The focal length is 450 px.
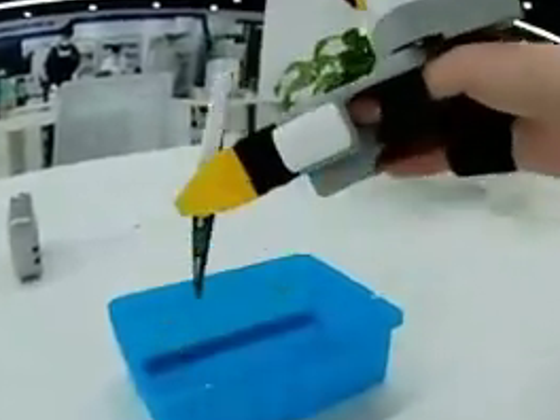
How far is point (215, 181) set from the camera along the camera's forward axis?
0.678ft

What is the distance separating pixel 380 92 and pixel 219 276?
0.200m

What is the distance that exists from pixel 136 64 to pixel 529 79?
5.038m

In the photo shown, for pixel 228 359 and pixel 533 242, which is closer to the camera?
pixel 228 359

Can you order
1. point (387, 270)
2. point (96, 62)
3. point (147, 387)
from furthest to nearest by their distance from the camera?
point (96, 62), point (387, 270), point (147, 387)

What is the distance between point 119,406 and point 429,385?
0.215 metres

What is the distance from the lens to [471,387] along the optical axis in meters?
0.272

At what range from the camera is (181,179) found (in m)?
0.838

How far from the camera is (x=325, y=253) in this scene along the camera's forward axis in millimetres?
506

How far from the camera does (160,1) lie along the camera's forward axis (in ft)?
14.874

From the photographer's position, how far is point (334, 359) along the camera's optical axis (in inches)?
9.84

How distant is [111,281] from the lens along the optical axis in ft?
1.458

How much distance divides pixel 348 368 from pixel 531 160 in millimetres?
163

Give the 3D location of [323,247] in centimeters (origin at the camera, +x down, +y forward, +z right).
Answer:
(4.4, 52.2, 5.1)

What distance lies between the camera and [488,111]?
18.4 cm

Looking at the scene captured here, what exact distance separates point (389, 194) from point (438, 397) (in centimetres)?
50.9

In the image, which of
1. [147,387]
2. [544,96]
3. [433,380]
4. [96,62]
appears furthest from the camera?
[96,62]

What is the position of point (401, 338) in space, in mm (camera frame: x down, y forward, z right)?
(103, 338, 96)

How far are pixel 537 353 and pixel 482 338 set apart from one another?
0.159 ft

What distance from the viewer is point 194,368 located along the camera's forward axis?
30.2cm

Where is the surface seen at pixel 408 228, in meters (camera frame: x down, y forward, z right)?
(0.024, 0.584, 0.172)

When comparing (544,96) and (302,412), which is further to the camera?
(302,412)

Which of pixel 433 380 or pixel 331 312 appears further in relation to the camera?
pixel 331 312
